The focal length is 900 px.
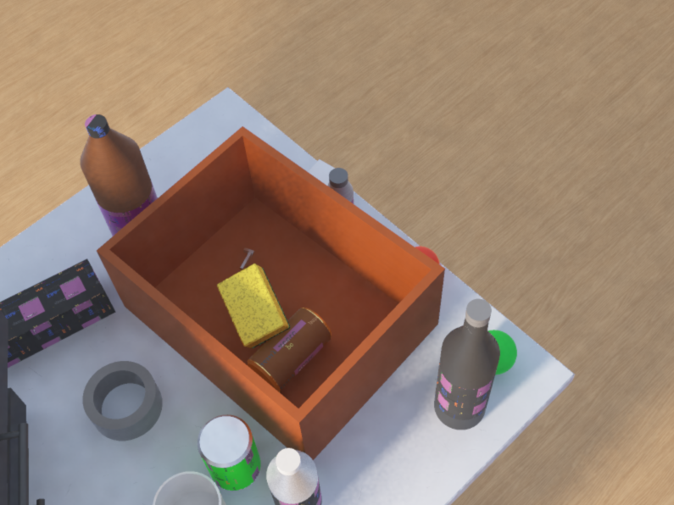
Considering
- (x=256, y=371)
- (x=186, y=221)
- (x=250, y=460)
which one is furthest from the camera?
(x=186, y=221)

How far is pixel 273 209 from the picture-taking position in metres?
1.521

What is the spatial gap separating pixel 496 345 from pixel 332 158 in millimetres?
1263

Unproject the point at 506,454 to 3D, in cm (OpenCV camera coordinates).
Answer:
(36.0, 42.9, 191.7)

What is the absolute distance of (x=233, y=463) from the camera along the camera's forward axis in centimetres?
118.9

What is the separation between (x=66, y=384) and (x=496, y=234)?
1.182 metres

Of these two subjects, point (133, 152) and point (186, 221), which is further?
point (186, 221)

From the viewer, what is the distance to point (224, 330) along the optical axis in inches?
55.53

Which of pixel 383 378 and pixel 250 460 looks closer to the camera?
pixel 250 460

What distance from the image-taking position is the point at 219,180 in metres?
1.422

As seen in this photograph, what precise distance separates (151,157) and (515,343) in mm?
718

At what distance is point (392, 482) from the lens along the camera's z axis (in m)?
1.276

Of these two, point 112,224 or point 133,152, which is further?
point 112,224

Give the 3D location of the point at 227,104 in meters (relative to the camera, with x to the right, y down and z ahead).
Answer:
(-0.201, -0.272, 1.658)

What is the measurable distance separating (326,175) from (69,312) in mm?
465

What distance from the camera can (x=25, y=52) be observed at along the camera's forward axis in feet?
8.519

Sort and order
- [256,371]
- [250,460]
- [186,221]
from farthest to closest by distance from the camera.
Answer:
[186,221] > [256,371] > [250,460]

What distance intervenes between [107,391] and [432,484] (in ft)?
1.649

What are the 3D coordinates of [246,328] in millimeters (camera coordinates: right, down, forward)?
(-132, 111, 1318)

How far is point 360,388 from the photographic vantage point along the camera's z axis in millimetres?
1276

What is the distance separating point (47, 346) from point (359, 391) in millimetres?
502

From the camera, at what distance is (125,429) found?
1289 millimetres

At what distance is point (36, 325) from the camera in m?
1.356
